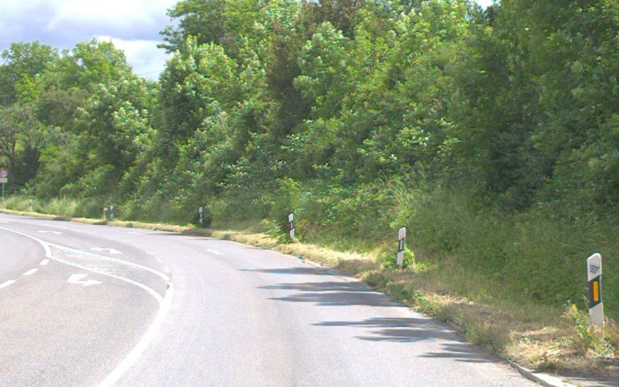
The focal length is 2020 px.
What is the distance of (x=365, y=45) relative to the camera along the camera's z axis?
2832 inches

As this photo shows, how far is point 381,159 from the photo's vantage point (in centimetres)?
6271

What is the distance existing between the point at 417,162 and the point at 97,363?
1416 inches

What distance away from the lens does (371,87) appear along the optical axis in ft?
231

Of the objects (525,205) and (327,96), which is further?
(327,96)

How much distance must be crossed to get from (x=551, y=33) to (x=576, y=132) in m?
1.68

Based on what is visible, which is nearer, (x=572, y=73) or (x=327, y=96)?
(x=572, y=73)

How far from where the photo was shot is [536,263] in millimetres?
31939

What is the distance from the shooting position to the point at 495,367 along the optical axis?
18.8m

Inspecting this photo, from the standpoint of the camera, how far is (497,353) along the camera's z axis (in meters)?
20.8

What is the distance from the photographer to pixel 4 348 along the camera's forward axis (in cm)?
1998

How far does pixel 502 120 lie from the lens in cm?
3756

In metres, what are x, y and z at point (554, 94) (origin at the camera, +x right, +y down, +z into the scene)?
(4.40, -1.76, 36.30)

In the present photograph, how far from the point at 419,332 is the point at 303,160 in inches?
2035

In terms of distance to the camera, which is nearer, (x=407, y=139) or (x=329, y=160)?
(x=407, y=139)

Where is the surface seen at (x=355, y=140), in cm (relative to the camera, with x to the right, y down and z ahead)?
(153, -175, 6755)

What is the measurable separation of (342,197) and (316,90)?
1993 centimetres

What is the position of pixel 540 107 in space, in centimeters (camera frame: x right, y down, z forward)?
(436, -160, 3808)

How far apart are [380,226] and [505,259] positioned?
18905 mm

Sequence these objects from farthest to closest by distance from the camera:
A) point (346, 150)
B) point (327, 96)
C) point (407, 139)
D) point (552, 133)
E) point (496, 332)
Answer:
point (327, 96) → point (346, 150) → point (407, 139) → point (552, 133) → point (496, 332)

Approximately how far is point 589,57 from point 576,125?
5.50 meters

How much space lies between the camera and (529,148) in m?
36.8

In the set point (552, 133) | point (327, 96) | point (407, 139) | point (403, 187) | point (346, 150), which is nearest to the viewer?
point (552, 133)
